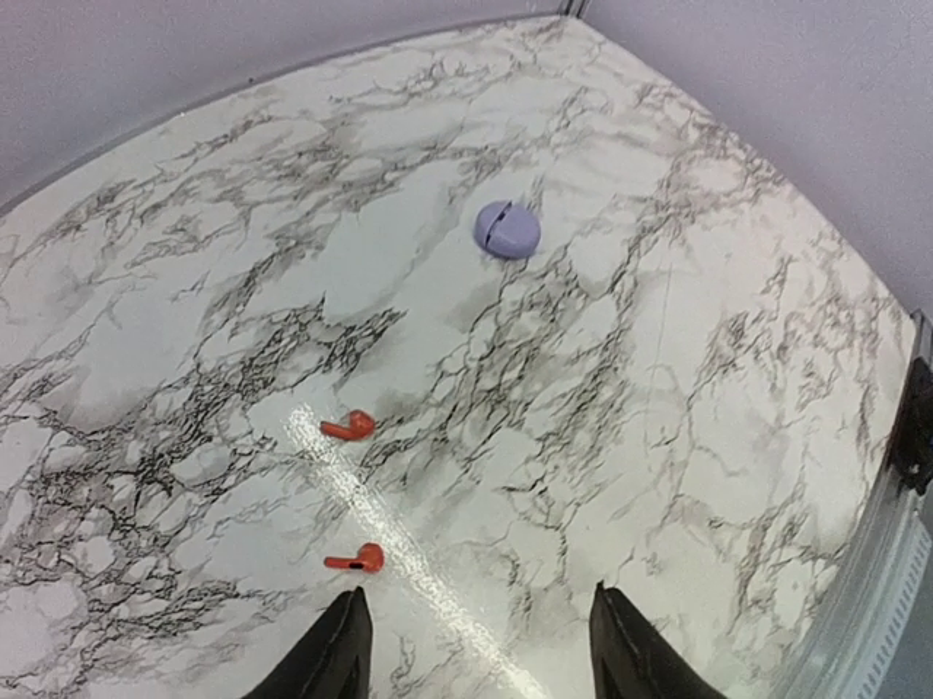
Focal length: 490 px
Q: Determine the physical width of the round lilac case. Tell me briefly.
A: Close to 50 mm.
Q: Say the depth of the round lilac case. Tell me briefly.
A: About 360 mm.
